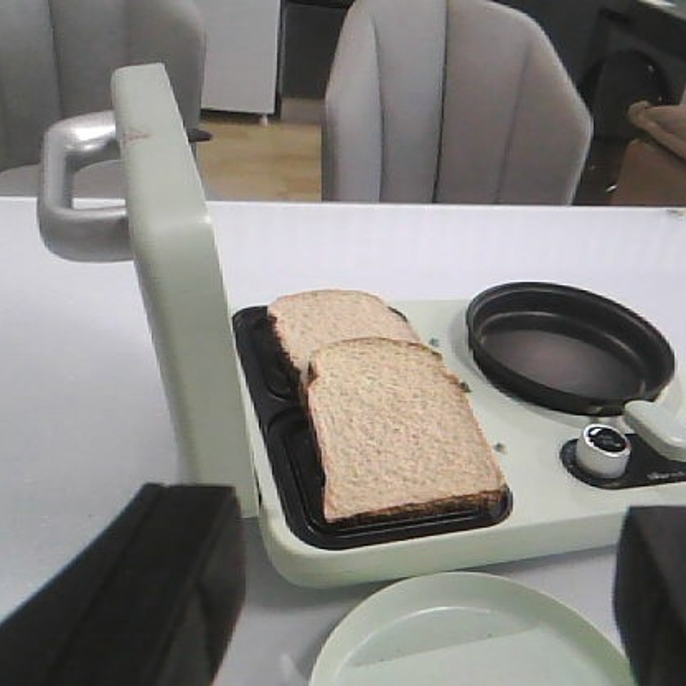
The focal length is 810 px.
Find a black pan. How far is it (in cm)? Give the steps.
Position in the image: (563, 347)
Opposite edges: (467, 321), (670, 379)
Span in pixels = √((670 - 467)² + (379 - 321)²) = 211 px
Real span ≈ 15.8 cm
Depth = focal length · real span / span in pixels = 810 · 15.8 / 211 = 60.7 cm
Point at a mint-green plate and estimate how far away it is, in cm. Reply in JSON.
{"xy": [460, 680], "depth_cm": 44.3}
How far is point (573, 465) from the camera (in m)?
0.522
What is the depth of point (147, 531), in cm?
9.7
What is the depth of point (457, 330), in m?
0.640
